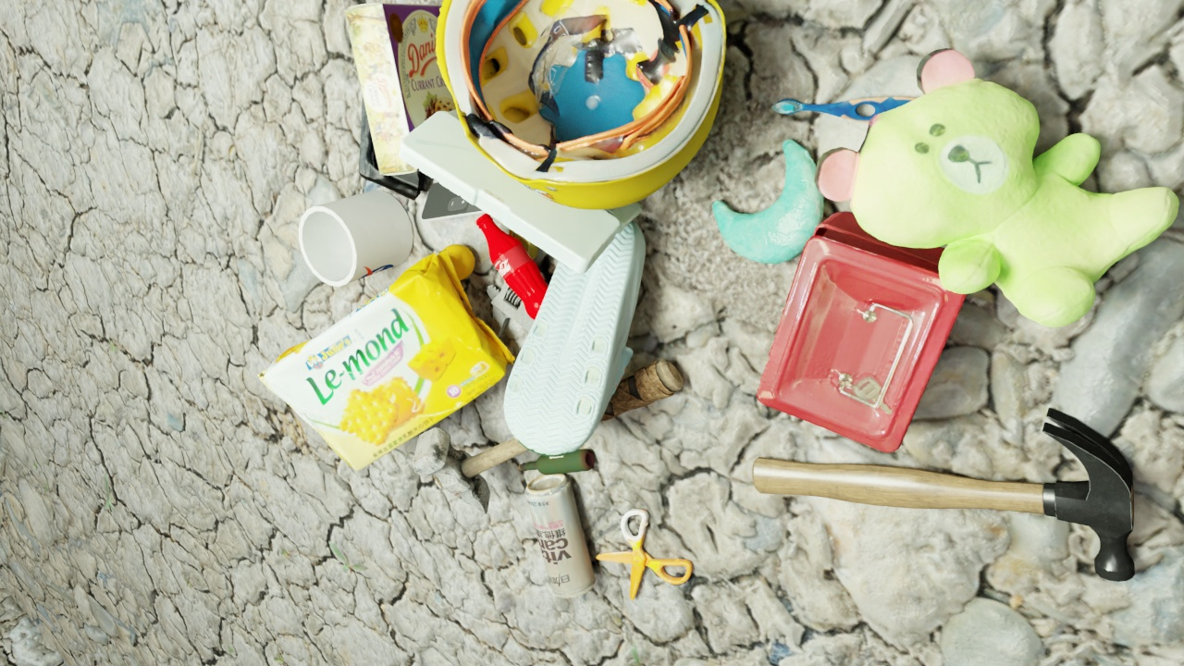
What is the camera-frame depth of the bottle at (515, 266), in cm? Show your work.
Edges: (480, 216), (541, 304)
Real size across the line of sight ≈ 10.9 cm
Size in pixels = sqrt((541 - 480)^2 + (304 - 216)^2) = 107 px
Focal length ≈ 850 px
Depth = focal length * real size / size in pixels = 850 * 10.9 / 107 = 86.6 cm
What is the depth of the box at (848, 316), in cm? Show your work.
Edges: (940, 249), (861, 444)
Real size across the line of sight ≈ 17.0 cm
Size in pixels = sqrt((940 - 861)^2 + (444 - 249)^2) = 210 px
Depth = focal length * real size / size in pixels = 850 * 17.0 / 210 = 68.8 cm
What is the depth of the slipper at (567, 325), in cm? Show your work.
Edges: (633, 222), (534, 452)
Real size across the line of sight ≈ 24.3 cm
Size in pixels = sqrt((633 - 534)^2 + (452 - 222)^2) = 250 px
Depth = focal length * real size / size in pixels = 850 * 24.3 / 250 = 82.6 cm
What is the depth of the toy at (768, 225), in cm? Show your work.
Edges: (724, 242), (815, 164)
Real size across the line of sight ≈ 10.2 cm
Size in pixels = sqrt((815 - 724)^2 + (242 - 164)^2) = 120 px
Depth = focal length * real size / size in pixels = 850 * 10.2 / 120 = 72.2 cm
